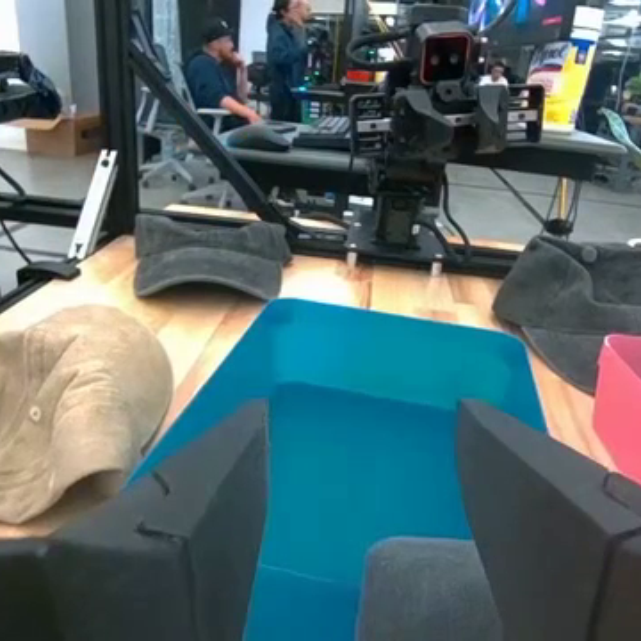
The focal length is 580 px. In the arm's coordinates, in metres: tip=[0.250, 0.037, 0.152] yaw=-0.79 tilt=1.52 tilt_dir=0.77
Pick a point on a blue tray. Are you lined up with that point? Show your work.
Blue tray: pixel (364, 374)
Spot straight below the gripper: below the picture
Offset right in the picture ≈ 0.043 m
Offset up in the picture ≈ 0.298 m
Picture right, in the arm's axes = (cos(yaw), sin(yaw)) = (cos(-0.79), sin(-0.79)) = (0.704, -0.710)
Picture up, in the arm's axes = (-sin(yaw), cos(yaw)) = (0.710, 0.704)
Move = offset right × picture right + offset up × picture up = 0.043 × (0.704, -0.710) + 0.298 × (0.710, 0.704) = (0.242, 0.179) m
Goal = tip + move = (0.250, 0.037) + (0.242, 0.179) = (0.492, 0.216) m
Length of the move = √(0.242² + 0.179²) = 0.301 m
Lined up (within 0.02 m)? 0.301 ≥ 0.02, so no
